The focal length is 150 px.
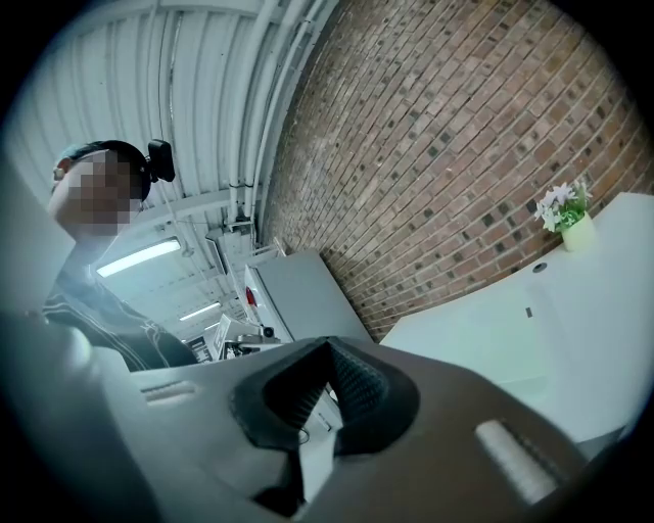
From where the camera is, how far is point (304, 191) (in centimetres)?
120.8

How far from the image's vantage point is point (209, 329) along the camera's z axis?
4.21 m

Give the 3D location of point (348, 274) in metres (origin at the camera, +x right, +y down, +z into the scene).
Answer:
(0.165, 0.096, 1.125)

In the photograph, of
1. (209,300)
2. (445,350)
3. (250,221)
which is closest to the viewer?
(445,350)

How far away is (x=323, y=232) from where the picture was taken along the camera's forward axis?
118.9 cm

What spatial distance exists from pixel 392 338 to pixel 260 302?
0.80 m

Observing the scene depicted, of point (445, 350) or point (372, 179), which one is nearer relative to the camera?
point (445, 350)

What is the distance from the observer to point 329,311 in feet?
3.32

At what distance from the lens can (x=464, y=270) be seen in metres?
0.54

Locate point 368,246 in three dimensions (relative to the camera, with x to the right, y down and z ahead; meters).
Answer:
(0.252, -0.088, 0.911)

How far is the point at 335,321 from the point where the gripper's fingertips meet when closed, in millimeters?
957

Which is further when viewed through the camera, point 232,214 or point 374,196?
point 232,214

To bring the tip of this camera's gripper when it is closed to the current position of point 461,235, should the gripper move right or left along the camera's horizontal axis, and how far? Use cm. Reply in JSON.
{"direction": "right", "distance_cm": 56.4}

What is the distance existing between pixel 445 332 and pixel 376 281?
531 millimetres

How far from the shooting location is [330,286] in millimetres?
1115

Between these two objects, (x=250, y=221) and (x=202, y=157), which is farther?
(x=250, y=221)

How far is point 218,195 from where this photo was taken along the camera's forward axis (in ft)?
5.20

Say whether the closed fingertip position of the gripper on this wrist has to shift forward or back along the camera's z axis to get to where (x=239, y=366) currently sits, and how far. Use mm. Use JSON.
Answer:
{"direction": "back", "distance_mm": 41}

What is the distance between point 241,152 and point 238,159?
4.46 inches

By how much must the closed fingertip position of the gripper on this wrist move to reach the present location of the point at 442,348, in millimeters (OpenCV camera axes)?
(370, 221, 270)

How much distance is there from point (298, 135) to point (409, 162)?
927 millimetres

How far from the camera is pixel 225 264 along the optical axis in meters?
2.56

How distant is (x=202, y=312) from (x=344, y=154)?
458.2 centimetres

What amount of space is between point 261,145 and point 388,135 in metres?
1.10

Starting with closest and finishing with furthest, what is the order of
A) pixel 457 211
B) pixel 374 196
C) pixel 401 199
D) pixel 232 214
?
pixel 457 211 → pixel 401 199 → pixel 374 196 → pixel 232 214

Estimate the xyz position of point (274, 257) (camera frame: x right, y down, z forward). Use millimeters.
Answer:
(-622, -39, 1787)

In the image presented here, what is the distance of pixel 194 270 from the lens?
2.54 meters
